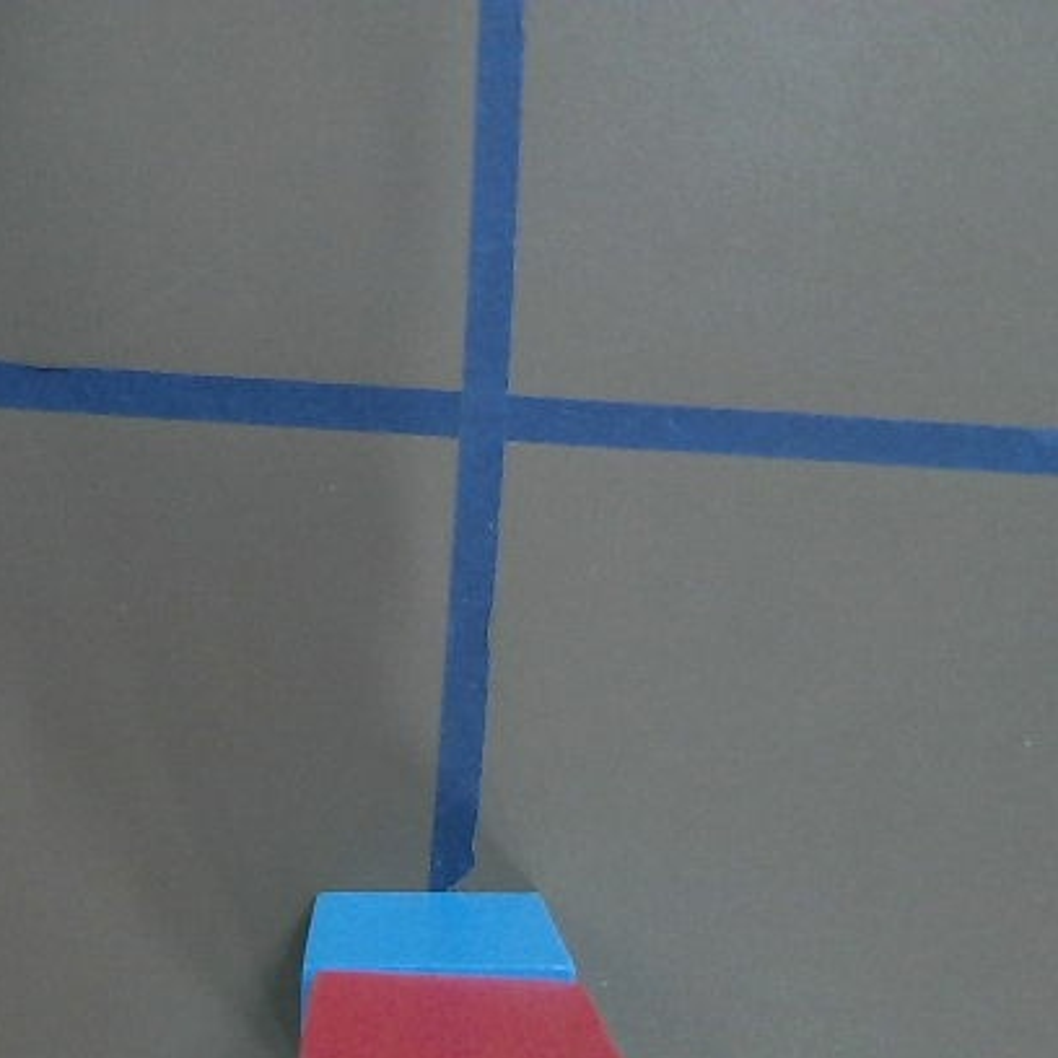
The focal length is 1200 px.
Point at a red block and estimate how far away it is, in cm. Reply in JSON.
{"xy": [390, 1035], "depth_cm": 18.6}
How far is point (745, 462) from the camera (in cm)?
26.3
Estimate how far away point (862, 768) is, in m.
0.268
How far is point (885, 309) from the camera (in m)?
0.262
